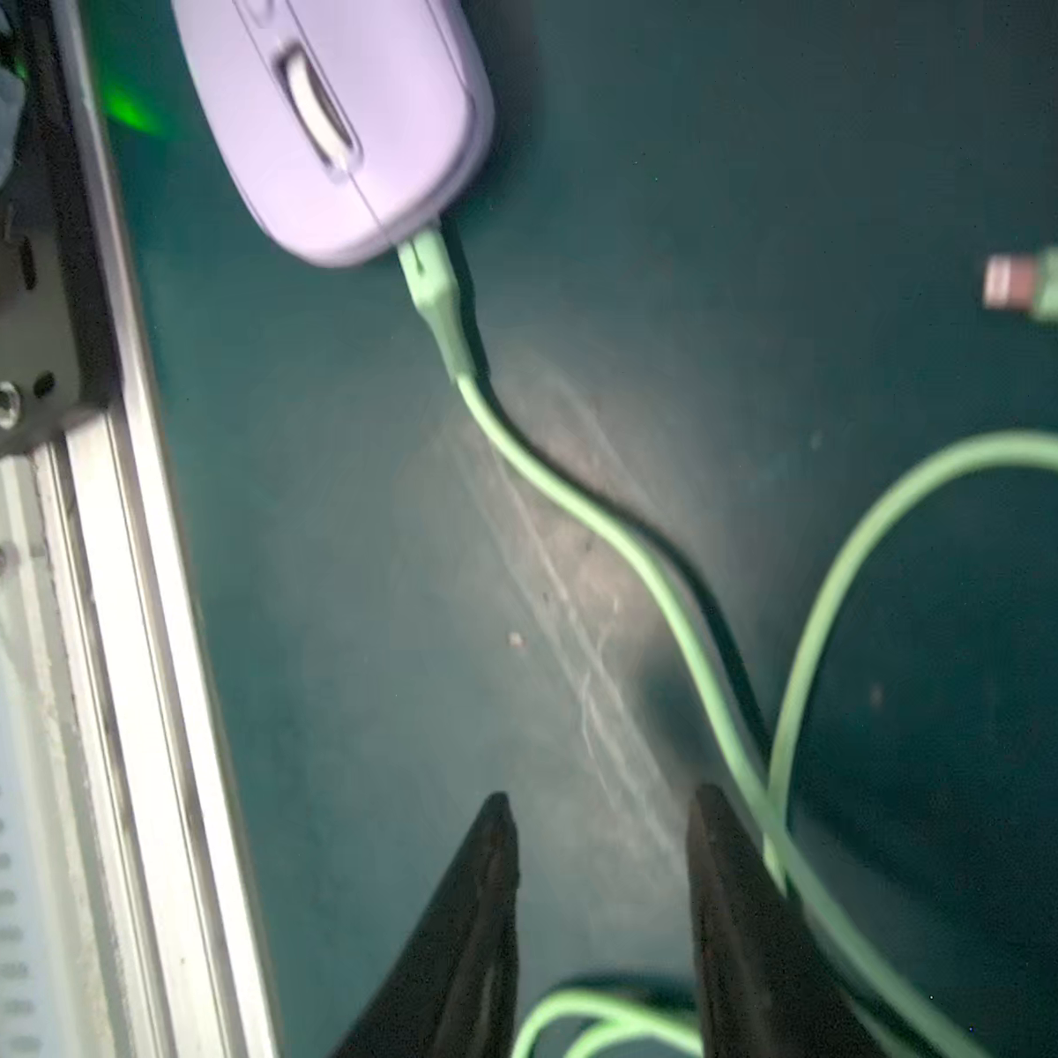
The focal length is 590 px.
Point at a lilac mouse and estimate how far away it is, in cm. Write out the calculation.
Pixel: (344, 90)
Opposite edges: (213, 133), (491, 133)
Apparent span = 491 - 213 = 278 px
True span ≈ 6.2 cm
Distance = focal length × true span / apparent span = 590 × 6.2 / 278 = 13.2 cm
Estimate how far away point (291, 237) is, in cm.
12.8
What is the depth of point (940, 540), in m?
0.10
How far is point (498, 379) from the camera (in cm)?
13.3
